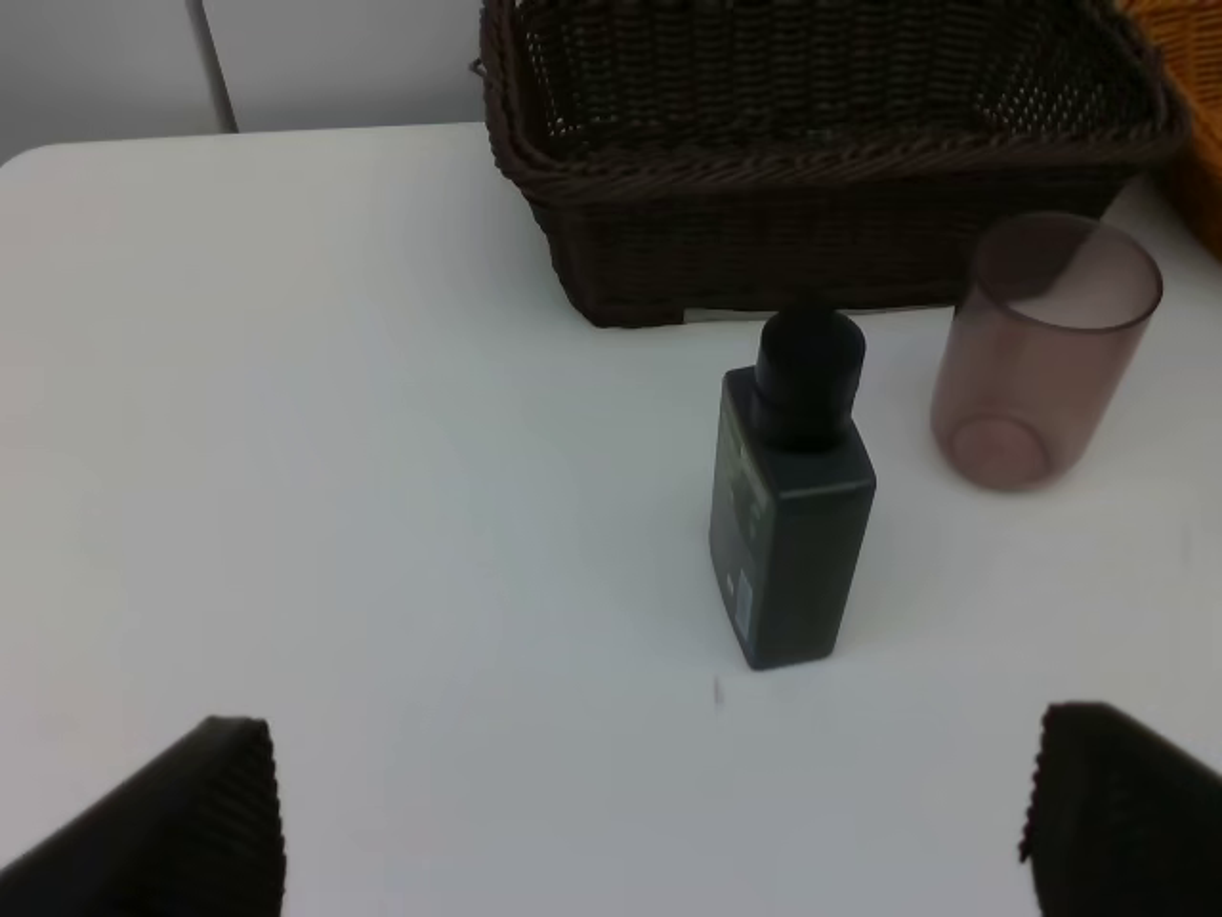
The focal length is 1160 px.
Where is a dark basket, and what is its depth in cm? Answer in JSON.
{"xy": [821, 163], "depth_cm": 46.5}
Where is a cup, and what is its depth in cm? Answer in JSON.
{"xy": [1041, 348], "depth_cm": 42.0}
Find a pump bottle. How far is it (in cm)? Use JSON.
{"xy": [791, 503], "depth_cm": 35.6}
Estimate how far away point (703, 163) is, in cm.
46.9
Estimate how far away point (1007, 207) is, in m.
0.499
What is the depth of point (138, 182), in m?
0.635
